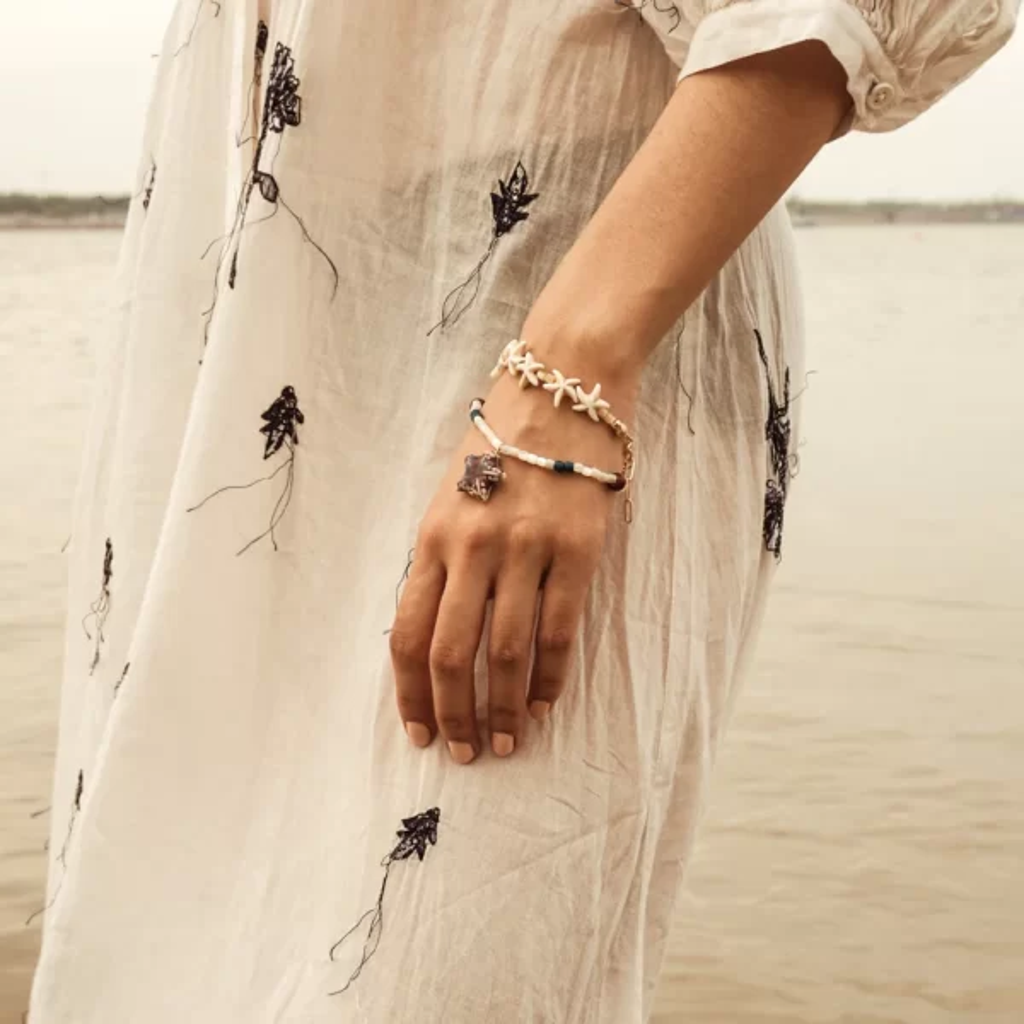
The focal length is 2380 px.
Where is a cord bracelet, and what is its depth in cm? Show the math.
Pixel: (494, 471)
Edge pixels: (466, 456), (627, 480)
Size in the image = sqrt((627 - 466)**2 + (480 - 456)**2) = 163 px
Actual size ~ 6.7 cm
Depth = focal length * actual size / size in the image = 2380 * 6.7 / 163 = 97.8 cm
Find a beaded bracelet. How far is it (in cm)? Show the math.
Pixel: (574, 395)
Edge pixels: (509, 343), (635, 461)
Size in the image = sqrt((635 - 509)**2 + (461 - 343)**2) = 173 px
Actual size ~ 7.3 cm
Depth = focal length * actual size / size in the image = 2380 * 7.3 / 173 = 100.4 cm
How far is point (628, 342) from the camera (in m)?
1.006
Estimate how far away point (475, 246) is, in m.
1.074
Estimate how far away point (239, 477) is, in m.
1.095
